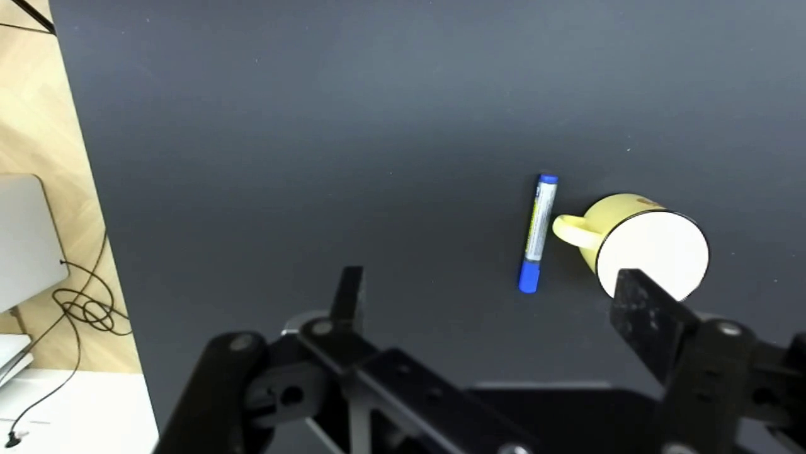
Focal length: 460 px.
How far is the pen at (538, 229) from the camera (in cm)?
49.9
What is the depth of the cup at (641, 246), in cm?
41.0
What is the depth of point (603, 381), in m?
0.54
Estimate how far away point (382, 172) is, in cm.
48.8
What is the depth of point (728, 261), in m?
0.48
